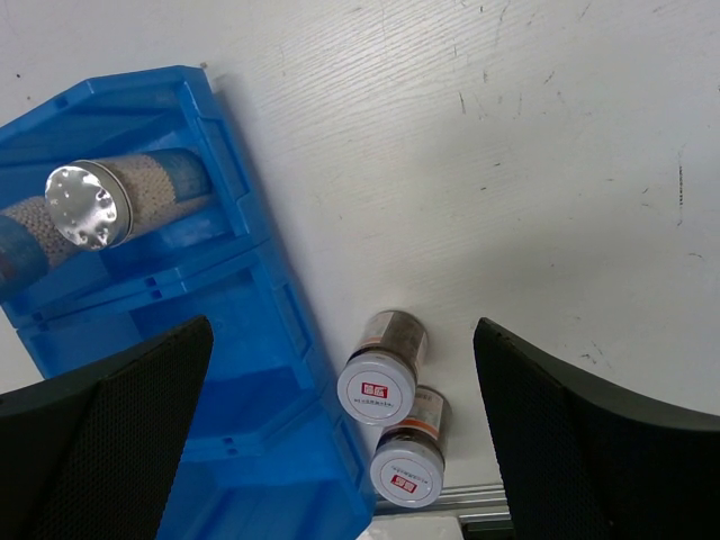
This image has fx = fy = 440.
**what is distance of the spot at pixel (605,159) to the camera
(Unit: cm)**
About 33.2 cm from the camera.

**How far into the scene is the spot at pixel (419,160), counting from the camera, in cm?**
Roughly 36.8 cm.

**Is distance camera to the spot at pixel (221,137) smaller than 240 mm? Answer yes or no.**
no

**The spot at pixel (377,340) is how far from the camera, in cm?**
I'd say 36.6 cm.

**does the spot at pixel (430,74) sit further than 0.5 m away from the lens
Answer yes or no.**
no

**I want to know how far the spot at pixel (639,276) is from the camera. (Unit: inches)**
Close to 13.9 in.

